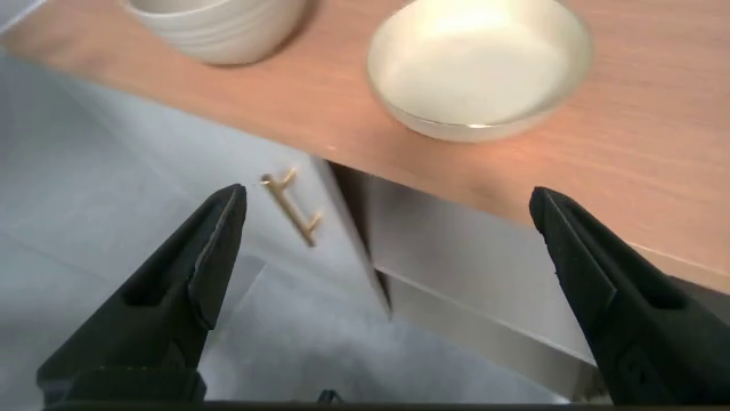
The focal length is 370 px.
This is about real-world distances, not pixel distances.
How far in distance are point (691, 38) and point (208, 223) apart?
0.314 m

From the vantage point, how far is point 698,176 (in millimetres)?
187

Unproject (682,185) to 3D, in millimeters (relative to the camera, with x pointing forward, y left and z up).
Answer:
(185, -159, 9)

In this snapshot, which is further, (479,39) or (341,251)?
(341,251)

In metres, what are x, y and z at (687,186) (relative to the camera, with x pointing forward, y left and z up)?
(0.184, -0.161, 0.009)

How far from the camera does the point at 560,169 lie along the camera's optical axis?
200 mm

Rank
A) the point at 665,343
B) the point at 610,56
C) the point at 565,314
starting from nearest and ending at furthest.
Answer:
the point at 665,343
the point at 610,56
the point at 565,314

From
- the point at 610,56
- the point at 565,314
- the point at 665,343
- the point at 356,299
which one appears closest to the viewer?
the point at 665,343

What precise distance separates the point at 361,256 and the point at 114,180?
42.4cm

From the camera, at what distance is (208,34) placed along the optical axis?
0.244 m

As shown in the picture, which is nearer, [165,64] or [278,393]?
[165,64]

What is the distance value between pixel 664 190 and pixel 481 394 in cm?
74.8

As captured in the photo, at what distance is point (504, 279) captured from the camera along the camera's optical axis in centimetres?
53.9

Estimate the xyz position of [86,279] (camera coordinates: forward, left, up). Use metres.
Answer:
(0.637, 0.475, -0.129)

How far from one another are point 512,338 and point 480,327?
62mm

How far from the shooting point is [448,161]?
21.2 cm

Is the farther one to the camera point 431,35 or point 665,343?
point 431,35

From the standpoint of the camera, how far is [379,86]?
0.251 meters

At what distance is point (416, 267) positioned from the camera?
22.67 inches

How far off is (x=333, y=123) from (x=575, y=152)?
0.466 feet

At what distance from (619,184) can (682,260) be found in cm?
4.4

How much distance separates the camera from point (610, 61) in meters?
0.241

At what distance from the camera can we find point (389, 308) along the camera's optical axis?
2.493 ft
